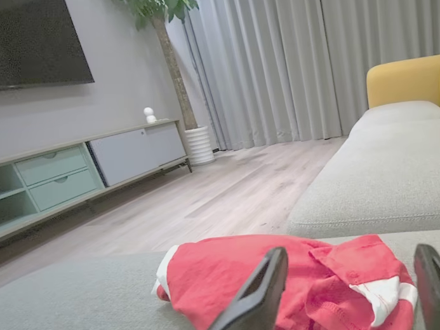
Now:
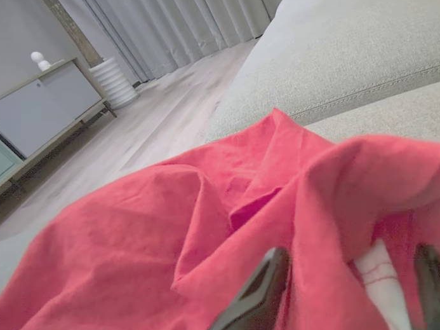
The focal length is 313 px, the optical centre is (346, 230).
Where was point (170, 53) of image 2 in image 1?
[252, 133]
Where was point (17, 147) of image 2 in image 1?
[105, 176]
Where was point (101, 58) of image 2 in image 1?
[196, 124]
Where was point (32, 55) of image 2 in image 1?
[145, 109]
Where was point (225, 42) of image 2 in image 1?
[299, 136]
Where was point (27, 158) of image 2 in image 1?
[109, 187]
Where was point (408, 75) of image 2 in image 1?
out of view
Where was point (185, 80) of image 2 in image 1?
[258, 158]
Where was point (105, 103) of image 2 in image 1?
[186, 159]
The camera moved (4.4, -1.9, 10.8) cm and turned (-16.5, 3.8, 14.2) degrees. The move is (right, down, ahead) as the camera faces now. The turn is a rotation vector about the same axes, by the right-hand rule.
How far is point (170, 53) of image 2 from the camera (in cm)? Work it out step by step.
Match in image 1: (252, 133)
Lens distortion: small
Corrected for the turn = (252, 133) rotated by (16.5, -3.8, -14.2) degrees = (177, 53)
Disparity in x = 177 − 170 = 7 px, too small to triangulate
Depth ≈ 311.3 cm
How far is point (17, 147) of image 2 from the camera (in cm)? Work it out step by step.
Match in image 1: (105, 176)
Lens distortion: too large to triangulate
Depth ≈ 171.5 cm
